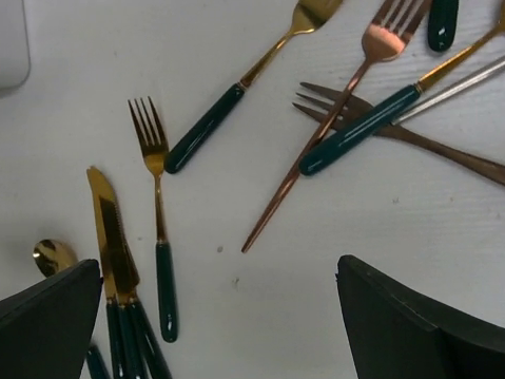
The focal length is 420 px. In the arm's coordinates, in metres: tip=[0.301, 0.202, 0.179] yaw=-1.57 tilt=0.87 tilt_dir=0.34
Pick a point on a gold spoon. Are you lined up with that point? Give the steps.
Gold spoon: at (54, 257)
Spot straight below the gripper: (306, 224)
Error right in the image ~ -0.217 m
Error up in the image ~ -0.033 m
Image right, in the arm's axes = (cos(yaw), sin(yaw)) = (cos(-1.57), sin(-1.57)) = (0.001, -1.000)
Image up, in the arm's axes = (-sin(yaw), cos(yaw)) = (1.000, 0.001)
Move = error right * image right + error up * image up = -0.217 * (0.001, -1.000) + (-0.033) * (1.000, 0.001) = (-0.033, 0.217) m
Target = tip + move = (0.301, 0.202) + (-0.033, 0.217) = (0.268, 0.419) m
Length of the move = sqrt((-0.033)**2 + 0.217**2) = 0.219 m
Lined up (within 0.02 m)? 0.219 >= 0.02, so no
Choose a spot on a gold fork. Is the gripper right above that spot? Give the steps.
Gold fork: at (150, 130)
Spot straight below the gripper: (306, 224)
Error right in the image ~ -0.119 m
Error up in the image ~ 0.071 m
Image right, in the arm's axes = (cos(yaw), sin(yaw)) = (cos(-1.57), sin(-1.57)) = (0.001, -1.000)
Image up, in the arm's axes = (-sin(yaw), cos(yaw)) = (1.000, 0.001)
Move = error right * image right + error up * image up = -0.119 * (0.001, -1.000) + 0.071 * (1.000, 0.001) = (0.071, 0.119) m
Target = tip + move = (0.301, 0.202) + (0.071, 0.119) = (0.372, 0.321) m
Length of the move = sqrt(0.071**2 + 0.119**2) = 0.139 m
Lined up (within 0.02 m)? 0.139 >= 0.02, so no
